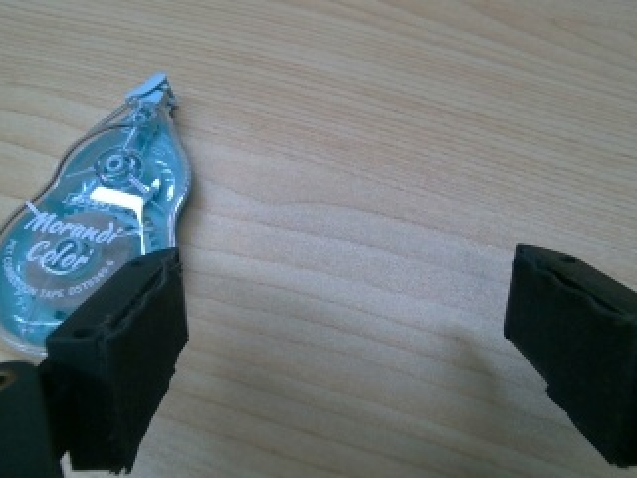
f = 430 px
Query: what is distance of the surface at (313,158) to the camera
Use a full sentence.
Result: Judging by eye, the surface at (313,158) is 14.3 centimetres from the camera.
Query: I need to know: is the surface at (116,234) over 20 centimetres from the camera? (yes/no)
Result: No.
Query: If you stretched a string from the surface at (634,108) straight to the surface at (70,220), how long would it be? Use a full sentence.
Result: The real-world distance between the surface at (634,108) and the surface at (70,220) is approximately 18.5 centimetres.
